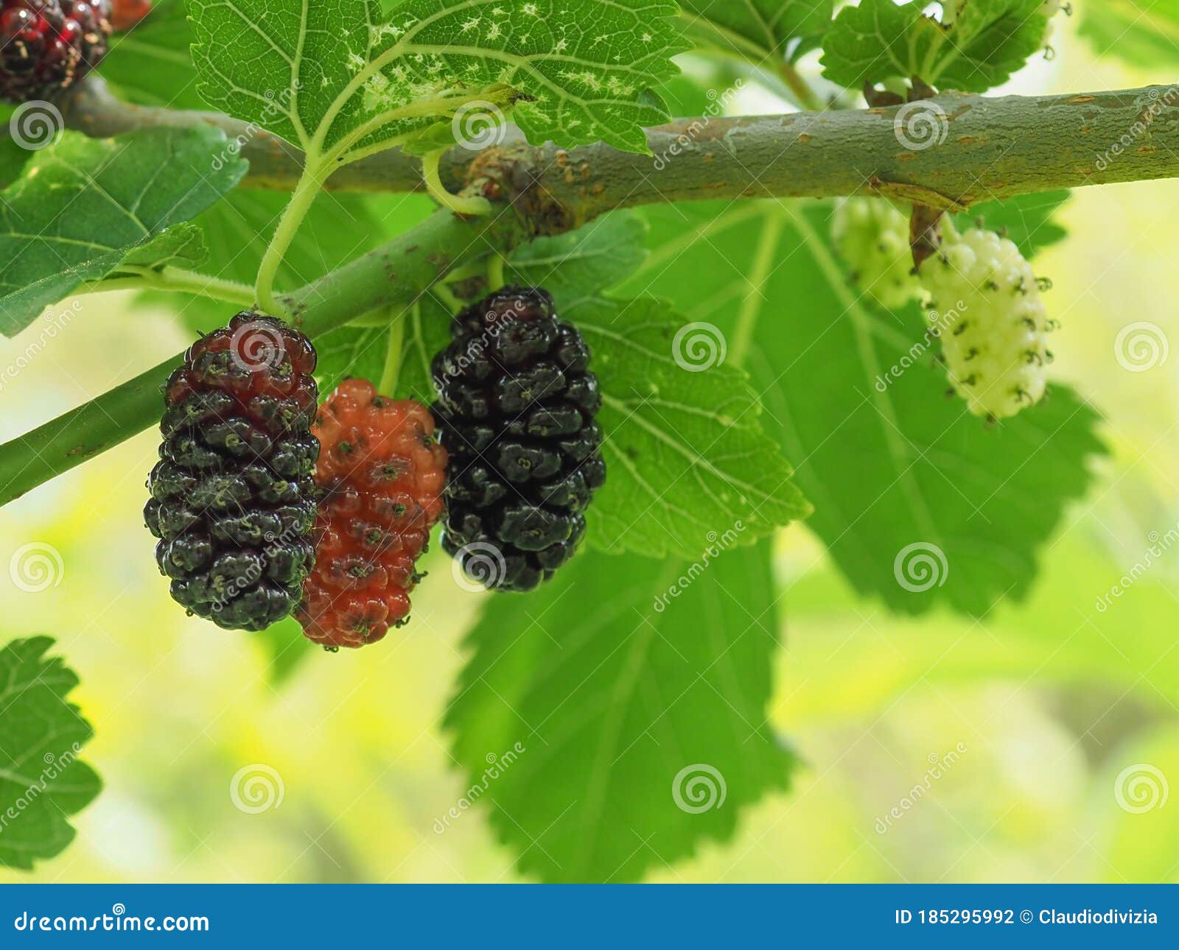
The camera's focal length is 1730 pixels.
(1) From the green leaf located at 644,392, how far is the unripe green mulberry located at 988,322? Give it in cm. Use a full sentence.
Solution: The segment joining the green leaf located at 644,392 and the unripe green mulberry located at 988,322 has a length of 3 cm.
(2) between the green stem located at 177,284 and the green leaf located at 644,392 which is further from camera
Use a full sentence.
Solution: From the camera's viewpoint, the farther of the green stem located at 177,284 and the green leaf located at 644,392 is the green leaf.
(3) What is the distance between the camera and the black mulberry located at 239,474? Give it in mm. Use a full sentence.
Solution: The camera sees the black mulberry located at 239,474 at a depth of 117 mm.
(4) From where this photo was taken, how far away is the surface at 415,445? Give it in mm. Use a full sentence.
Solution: The depth of the surface at 415,445 is 131 mm.
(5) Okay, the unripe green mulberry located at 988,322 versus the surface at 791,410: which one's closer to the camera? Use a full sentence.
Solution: Between the unripe green mulberry located at 988,322 and the surface at 791,410, the lens is nearest to the unripe green mulberry located at 988,322.
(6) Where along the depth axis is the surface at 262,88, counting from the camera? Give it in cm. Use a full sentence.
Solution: Measured from the camera, the surface at 262,88 is 13 cm away.
